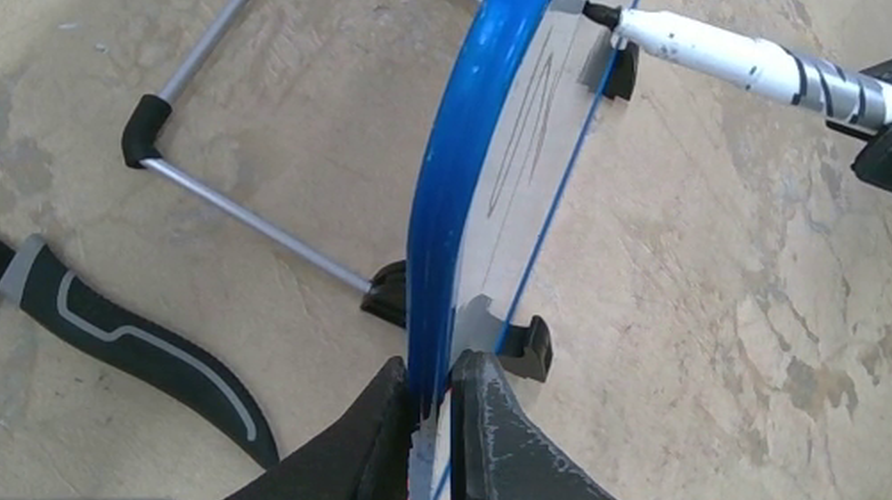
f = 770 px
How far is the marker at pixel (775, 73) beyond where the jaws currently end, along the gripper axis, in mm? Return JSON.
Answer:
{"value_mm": 34}
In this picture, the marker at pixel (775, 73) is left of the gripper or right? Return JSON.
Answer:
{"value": "right"}
